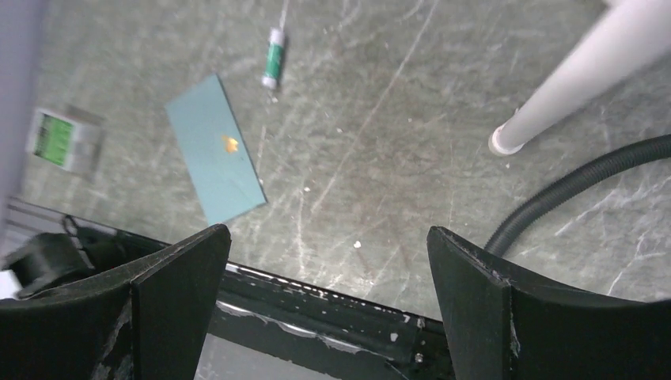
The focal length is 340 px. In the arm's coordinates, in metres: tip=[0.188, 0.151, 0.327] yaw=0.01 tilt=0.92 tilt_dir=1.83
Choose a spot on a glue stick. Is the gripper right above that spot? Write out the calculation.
Glue stick: pixel (275, 47)
Where the gripper would land: (414, 204)
Error right in the image ≈ -0.193 m
Error up in the image ≈ 0.227 m
Image right, in the arm's axes = (cos(yaw), sin(yaw)) = (cos(0.01), sin(0.01)) = (1.000, 0.010)
Image up, in the arm's axes = (-sin(yaw), cos(yaw)) = (-0.010, 1.000)
Move = error right · image right + error up · image up = -0.193 · (1.000, 0.010) + 0.227 · (-0.010, 1.000) = (-0.195, 0.225) m
New position = tip + move = (0.188, 0.151) + (-0.195, 0.225) = (-0.007, 0.376) m
Length of the move = √((-0.195)² + 0.225²) = 0.298 m
Lined up (within 0.02 m)? 0.298 ≥ 0.02, so no
